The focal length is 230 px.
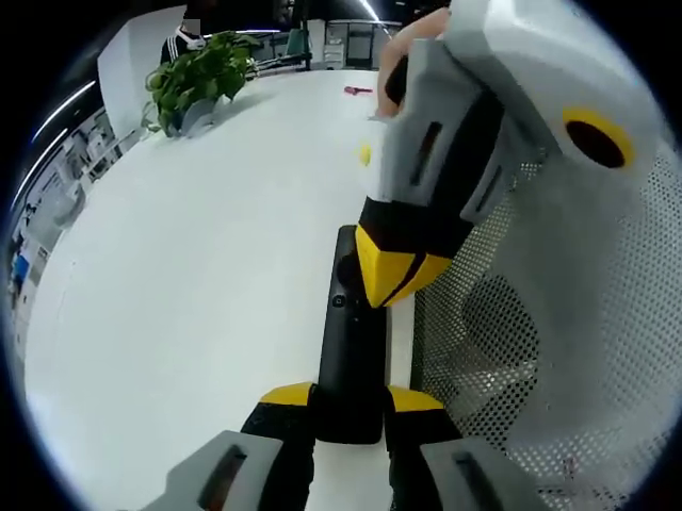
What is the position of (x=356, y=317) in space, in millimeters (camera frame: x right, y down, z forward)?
(2, 26, 135)

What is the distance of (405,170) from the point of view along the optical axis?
0.071 m

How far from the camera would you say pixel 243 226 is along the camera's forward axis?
0.646 ft

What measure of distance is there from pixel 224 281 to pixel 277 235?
0.203 ft

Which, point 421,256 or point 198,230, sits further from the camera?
point 198,230

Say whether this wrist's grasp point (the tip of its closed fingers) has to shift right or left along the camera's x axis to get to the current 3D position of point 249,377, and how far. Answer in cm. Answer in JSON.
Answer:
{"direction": "left", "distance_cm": 6.5}

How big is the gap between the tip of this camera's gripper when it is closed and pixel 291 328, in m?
0.047

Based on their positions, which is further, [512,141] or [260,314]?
[260,314]

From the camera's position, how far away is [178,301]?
0.498 feet

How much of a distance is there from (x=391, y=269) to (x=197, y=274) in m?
0.169

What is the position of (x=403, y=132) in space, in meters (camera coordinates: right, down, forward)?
(0.016, -0.046, 0.061)

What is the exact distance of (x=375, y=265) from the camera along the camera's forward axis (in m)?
0.099

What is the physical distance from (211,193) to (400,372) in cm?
28.3

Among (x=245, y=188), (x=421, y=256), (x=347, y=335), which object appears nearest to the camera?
(x=421, y=256)

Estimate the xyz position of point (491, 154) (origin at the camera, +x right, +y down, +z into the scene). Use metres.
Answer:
(0.061, -0.053, 0.075)

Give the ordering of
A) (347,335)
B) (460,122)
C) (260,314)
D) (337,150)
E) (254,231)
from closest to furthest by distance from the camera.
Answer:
(460,122) → (347,335) → (260,314) → (254,231) → (337,150)

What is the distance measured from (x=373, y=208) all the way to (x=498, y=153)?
0.065m

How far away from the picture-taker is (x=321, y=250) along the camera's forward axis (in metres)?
0.182

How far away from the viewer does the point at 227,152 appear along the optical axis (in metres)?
0.291

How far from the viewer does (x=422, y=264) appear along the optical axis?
0.358 ft

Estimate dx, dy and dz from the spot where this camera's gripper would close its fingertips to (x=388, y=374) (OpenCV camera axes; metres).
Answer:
(0.025, 0.011, 0.004)

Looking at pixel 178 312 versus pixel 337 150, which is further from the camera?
pixel 337 150

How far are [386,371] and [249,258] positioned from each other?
0.139m

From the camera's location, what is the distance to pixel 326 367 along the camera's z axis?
0.121 metres

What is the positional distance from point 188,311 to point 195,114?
0.514m

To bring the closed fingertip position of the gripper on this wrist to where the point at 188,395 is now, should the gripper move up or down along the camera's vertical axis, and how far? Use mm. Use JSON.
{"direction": "down", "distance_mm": 37}

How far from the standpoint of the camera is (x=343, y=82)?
2.047ft
